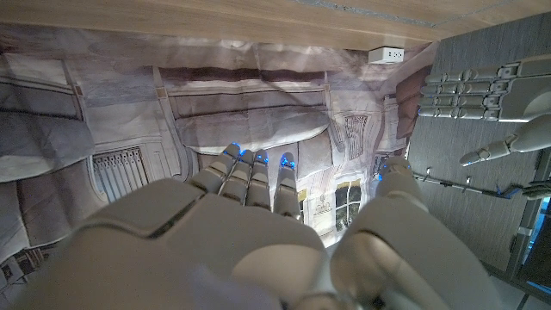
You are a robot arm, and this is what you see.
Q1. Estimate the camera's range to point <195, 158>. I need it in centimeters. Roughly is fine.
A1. roughly 56 cm

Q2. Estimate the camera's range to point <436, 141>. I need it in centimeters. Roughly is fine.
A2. roughly 174 cm

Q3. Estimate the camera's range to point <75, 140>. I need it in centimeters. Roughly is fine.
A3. roughly 46 cm

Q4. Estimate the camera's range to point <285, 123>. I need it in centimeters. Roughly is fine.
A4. roughly 65 cm

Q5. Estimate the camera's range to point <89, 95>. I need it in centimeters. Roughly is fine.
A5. roughly 46 cm

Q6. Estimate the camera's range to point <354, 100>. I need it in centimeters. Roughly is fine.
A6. roughly 86 cm

